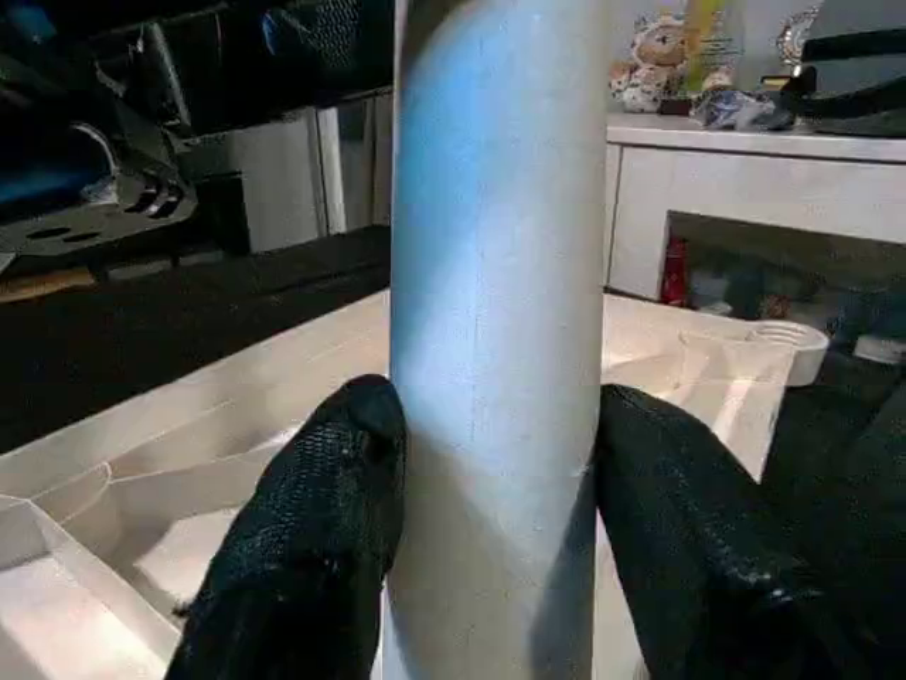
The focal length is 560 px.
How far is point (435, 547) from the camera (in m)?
0.10
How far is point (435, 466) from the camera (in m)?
0.10
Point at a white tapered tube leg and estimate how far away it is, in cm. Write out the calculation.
Position in the image: (501, 92)
Endpoints: (392, 337), (600, 342)
Apparent span = √((600 - 392)² + (342 - 337)²) = 208 px
Actual span ≈ 3.9 cm
Distance from the camera = focal length · actual span / apparent span = 560 · 3.9 / 208 = 10.5 cm
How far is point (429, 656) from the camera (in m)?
0.10
